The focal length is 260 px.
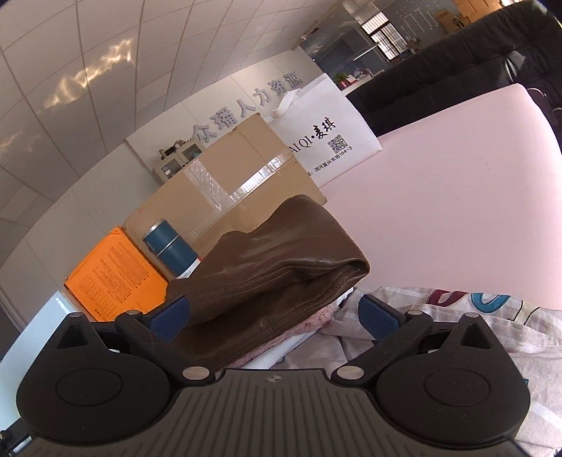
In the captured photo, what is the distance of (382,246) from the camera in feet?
1.05

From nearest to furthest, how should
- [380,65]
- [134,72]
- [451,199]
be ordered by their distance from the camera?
[451,199]
[134,72]
[380,65]

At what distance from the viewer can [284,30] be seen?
12.274ft

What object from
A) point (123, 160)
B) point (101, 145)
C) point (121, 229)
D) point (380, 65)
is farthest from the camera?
point (380, 65)

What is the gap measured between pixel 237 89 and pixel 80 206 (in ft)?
11.43

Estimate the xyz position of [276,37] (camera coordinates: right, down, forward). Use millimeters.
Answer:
(89, -3657, 3889)

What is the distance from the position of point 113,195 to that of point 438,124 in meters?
4.14

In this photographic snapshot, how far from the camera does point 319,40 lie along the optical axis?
457.1 centimetres

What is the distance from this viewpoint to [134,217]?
0.51 m

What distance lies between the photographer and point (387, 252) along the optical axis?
30.2 cm

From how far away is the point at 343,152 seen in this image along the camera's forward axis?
0.68 m

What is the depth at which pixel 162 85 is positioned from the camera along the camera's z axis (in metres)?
3.02

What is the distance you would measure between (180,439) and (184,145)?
4.11m

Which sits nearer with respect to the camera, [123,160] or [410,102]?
[410,102]

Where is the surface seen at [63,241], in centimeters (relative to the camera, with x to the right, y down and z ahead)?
(-318.5, 11.1, 307.1)

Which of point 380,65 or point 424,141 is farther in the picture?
point 380,65

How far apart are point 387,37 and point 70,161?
6017 mm

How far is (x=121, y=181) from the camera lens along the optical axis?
3.56 meters

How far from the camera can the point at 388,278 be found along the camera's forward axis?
26.3 centimetres

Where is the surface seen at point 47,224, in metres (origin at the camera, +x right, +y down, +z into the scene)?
(-3.467, -0.148, 2.961)

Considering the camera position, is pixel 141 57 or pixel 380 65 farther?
pixel 380 65

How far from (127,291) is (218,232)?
0.24 meters

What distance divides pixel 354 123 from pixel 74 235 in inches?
161.83
